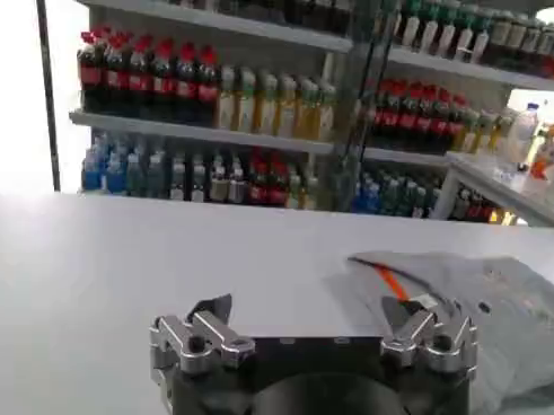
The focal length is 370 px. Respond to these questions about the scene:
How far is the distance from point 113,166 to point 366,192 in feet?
3.094

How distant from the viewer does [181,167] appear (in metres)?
1.326

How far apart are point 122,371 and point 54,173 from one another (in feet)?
3.491

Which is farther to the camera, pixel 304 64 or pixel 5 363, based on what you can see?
pixel 304 64

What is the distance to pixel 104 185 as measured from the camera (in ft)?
4.298

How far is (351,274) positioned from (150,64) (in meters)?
1.032

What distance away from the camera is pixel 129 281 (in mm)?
399

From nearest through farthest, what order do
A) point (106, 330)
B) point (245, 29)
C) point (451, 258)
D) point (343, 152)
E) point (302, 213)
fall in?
point (106, 330), point (451, 258), point (302, 213), point (245, 29), point (343, 152)

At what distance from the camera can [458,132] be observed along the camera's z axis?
4.832 ft

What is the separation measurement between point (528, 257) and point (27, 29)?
1.996 metres

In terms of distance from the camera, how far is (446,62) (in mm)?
1338

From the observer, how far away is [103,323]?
0.341m

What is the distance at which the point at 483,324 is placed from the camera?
40.0cm

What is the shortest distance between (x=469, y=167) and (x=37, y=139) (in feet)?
6.216

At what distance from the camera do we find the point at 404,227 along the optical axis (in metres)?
0.643

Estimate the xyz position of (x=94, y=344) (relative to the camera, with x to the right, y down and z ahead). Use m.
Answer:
(-0.156, 0.117, 0.318)

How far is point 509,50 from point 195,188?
130.2 centimetres

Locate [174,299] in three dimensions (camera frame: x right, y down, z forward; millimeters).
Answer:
(-105, 95, 384)

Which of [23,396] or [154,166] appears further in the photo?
[154,166]

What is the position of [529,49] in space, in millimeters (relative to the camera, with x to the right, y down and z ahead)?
(977, -612, 1411)

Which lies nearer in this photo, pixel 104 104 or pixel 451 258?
pixel 451 258

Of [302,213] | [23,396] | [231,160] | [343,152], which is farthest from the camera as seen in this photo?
[231,160]

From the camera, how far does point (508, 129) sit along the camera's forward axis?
150.1cm
